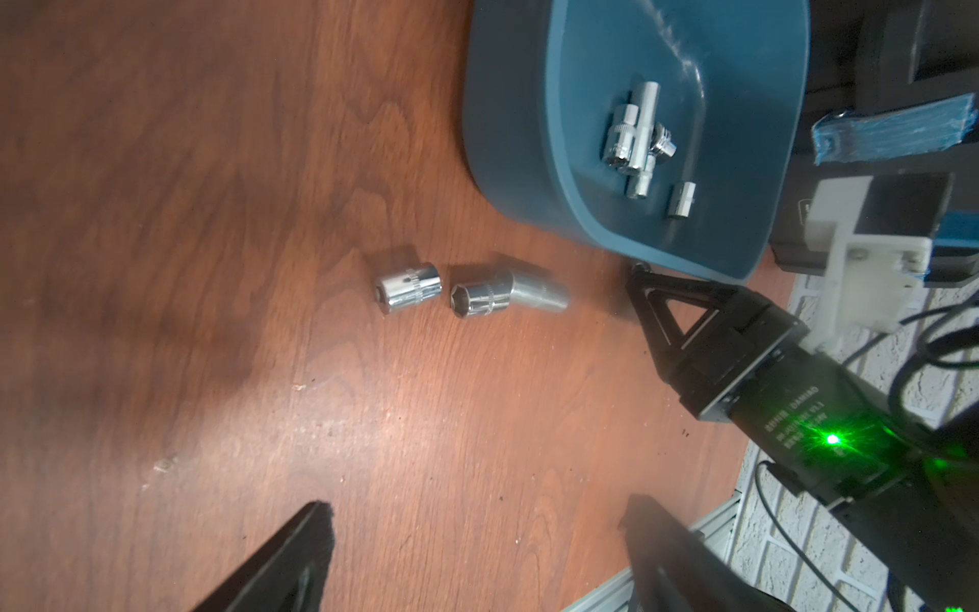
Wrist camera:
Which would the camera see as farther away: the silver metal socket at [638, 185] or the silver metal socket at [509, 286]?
The silver metal socket at [638, 185]

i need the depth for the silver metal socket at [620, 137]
8.3 inches

